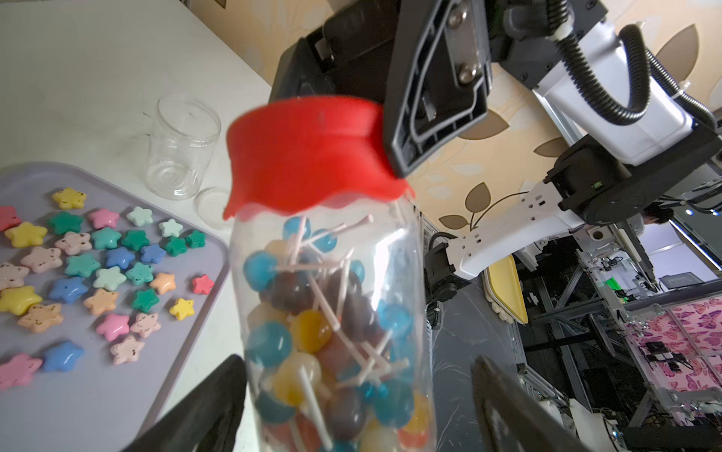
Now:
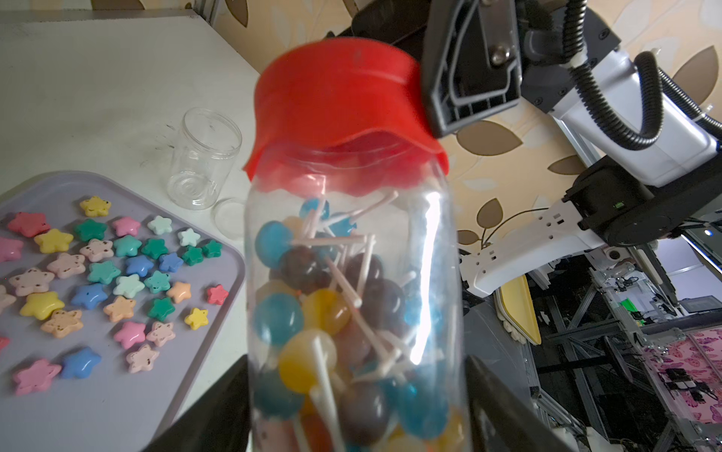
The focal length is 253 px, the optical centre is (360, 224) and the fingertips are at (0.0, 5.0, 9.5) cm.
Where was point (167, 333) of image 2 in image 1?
[152, 324]
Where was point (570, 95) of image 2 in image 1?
[556, 70]
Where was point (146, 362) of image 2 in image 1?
[131, 354]
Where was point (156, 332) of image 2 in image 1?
[141, 323]
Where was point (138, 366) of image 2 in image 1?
[123, 357]
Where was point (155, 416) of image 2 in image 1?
[143, 407]
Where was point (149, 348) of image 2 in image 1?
[134, 340]
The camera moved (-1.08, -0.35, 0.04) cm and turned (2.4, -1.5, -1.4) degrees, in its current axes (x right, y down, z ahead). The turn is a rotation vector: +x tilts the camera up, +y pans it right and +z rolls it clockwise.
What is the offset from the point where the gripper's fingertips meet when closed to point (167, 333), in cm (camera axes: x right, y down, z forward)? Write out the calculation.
In image 1: (152, 324)
Lens distortion: small
With the camera's turn undone = (152, 324) rotated by (-2.4, 1.5, 1.4) degrees = (157, 329)
Disparity in x = 157 - 167 = -10 px
Pixels from centre = 157 - 360 = -203 px
Depth = (focal length · move right - pixels from centre · move ahead) / disparity = (253 · (-1.08) - (-203) · 0.04) / (-10) = (-273.24 - (-8.12)) / (-10) = -265.12 / (-10) = 26.5 cm
Right of the camera ≈ -20.3 cm
Down from the camera ≈ 10.7 cm
Offset = (right, down, depth) - fingertips = (-20.3, 10.7, 26.5) - (0.0, 5.0, 9.5) = (-20.3, 5.7, 17.0) cm
Between the fingers? no
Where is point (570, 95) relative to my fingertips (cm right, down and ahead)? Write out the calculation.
In image 1: (556, 70)
Lens distortion: small
With the camera's turn undone = (556, 70) rotated by (-2.4, 1.5, 1.4) degrees = (566, 86)
Disparity in y = 86 - 95 = -9 px, too small to triangulate
Estimated depth ≈ 21.6 cm
Right of the camera ≈ 18.0 cm
Down from the camera ≈ -10.3 cm
Offset = (right, down, depth) - fingertips = (18.0, -10.3, 21.6) - (0.0, 5.0, 9.5) = (18.0, -15.3, 12.1) cm
Between the fingers? no
